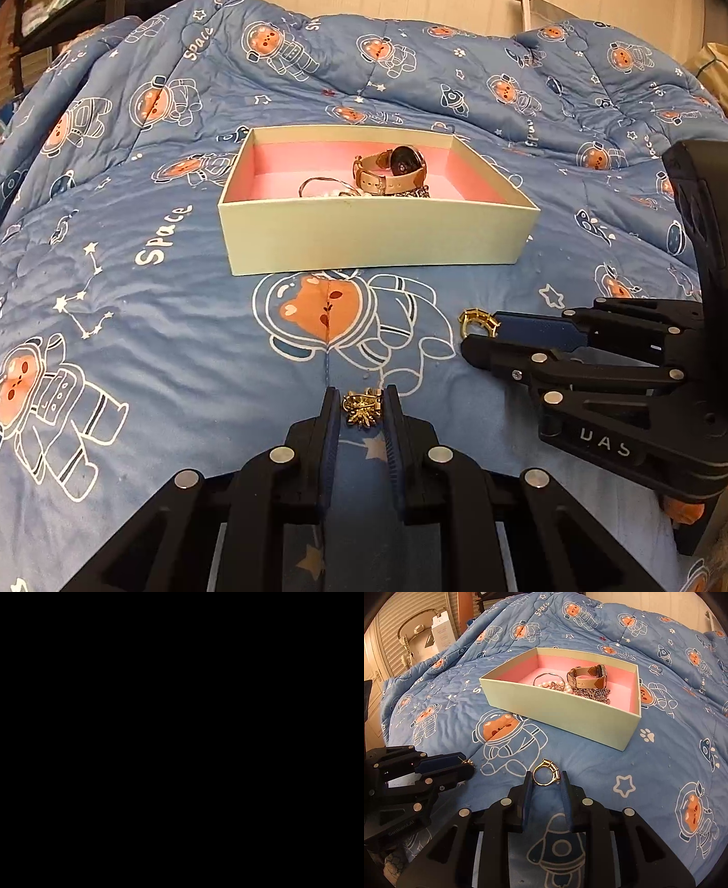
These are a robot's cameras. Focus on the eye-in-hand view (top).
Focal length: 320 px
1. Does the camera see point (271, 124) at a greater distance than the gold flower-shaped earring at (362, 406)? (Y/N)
Y
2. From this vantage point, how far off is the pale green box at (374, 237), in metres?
0.180
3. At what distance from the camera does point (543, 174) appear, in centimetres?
32.0
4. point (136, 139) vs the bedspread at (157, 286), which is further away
point (136, 139)
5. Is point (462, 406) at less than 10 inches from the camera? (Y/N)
Y
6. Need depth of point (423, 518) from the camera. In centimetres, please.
6.4
